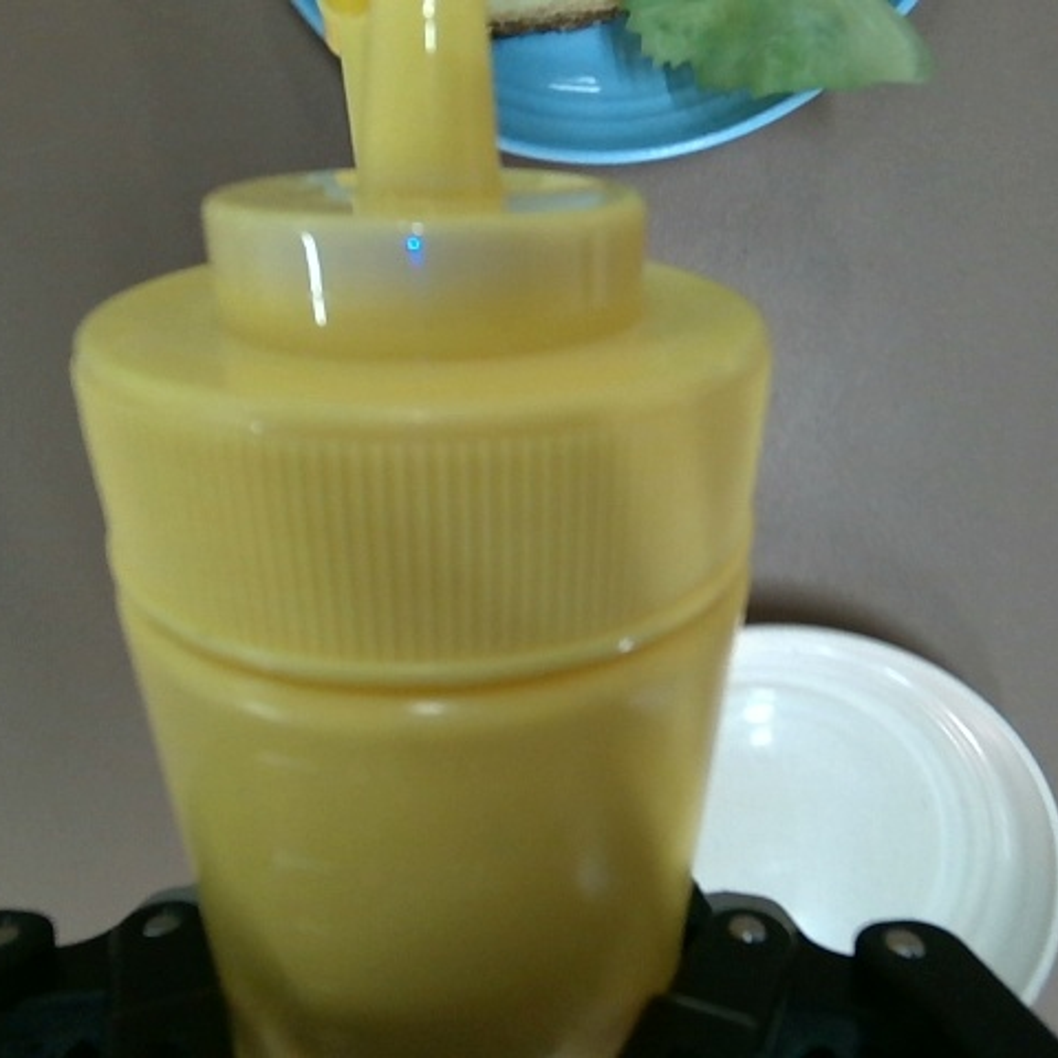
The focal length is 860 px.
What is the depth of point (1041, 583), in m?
0.278
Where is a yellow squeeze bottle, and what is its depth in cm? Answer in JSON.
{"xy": [426, 446], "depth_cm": 7.0}
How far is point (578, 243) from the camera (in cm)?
19.0
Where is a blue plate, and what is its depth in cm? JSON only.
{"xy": [583, 100], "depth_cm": 23.1}
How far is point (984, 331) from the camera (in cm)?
25.9
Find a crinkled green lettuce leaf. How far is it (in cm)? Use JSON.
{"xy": [743, 45], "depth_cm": 20.4}
